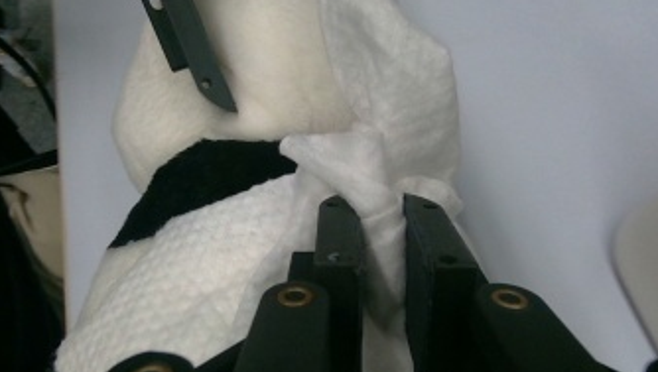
Of the white paper towel located at (391, 99) and pixel (649, 28), which sits deeper in the scene? pixel (649, 28)
Of pixel (434, 168) and pixel (572, 197), which sits deeper in the scene? pixel (572, 197)
Of pixel (16, 331) and pixel (465, 304), which sits deeper in the scene? pixel (16, 331)
Of pixel (225, 166) and pixel (89, 77), which sits deeper in the scene? pixel (89, 77)
Measure the straight-line distance from the white paper towel located at (391, 99) to pixel (89, 77). Report lengths in mm. roughly 266 mm
